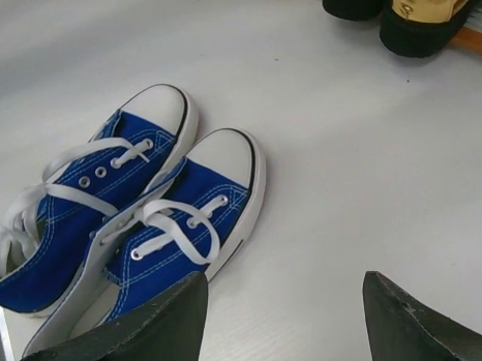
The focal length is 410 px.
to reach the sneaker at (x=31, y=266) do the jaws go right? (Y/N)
N.
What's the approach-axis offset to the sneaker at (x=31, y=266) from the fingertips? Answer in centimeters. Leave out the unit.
9.5
